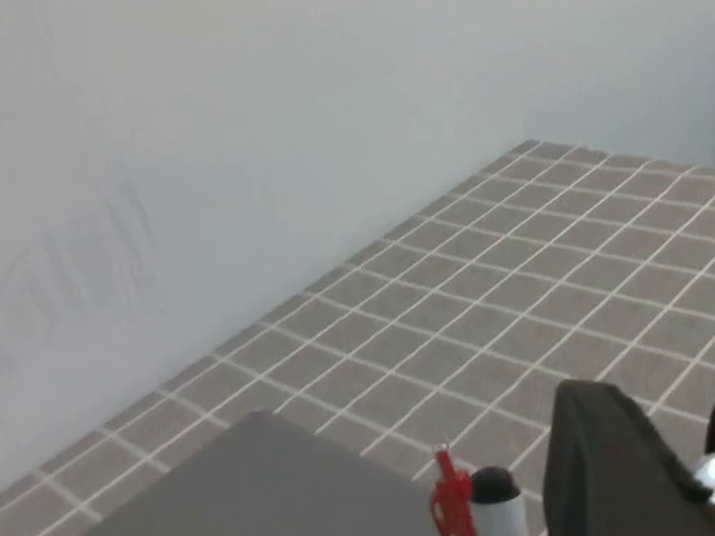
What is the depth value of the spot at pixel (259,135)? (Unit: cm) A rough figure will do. Around 62 cm.
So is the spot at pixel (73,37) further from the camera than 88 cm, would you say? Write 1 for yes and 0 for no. 0
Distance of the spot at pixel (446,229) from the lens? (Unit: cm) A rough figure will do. Around 72 cm.
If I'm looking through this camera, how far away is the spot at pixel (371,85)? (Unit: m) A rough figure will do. It's 0.68 m away.
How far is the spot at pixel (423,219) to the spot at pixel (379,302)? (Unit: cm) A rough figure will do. I get 13 cm.
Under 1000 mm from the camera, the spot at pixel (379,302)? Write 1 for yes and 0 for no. 1
